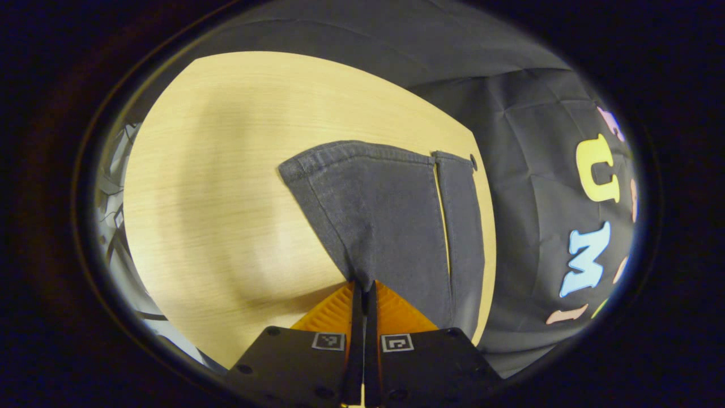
Depth of the wooden table seen at x=226, y=170 from the viewer?

107 mm

Which one is less deep in the scene, the surface at x=412, y=313 or the surface at x=498, y=152?

the surface at x=412, y=313

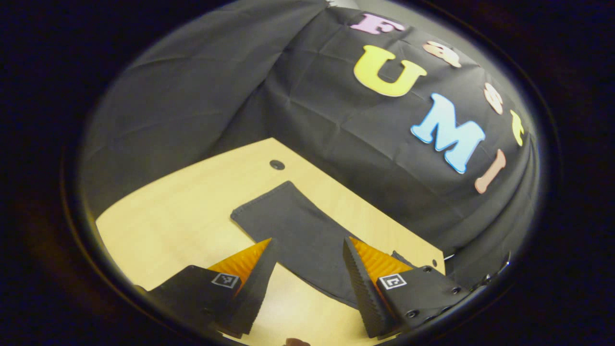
Depth of the jeans seen at x=293, y=226 from the viewer?

352 mm

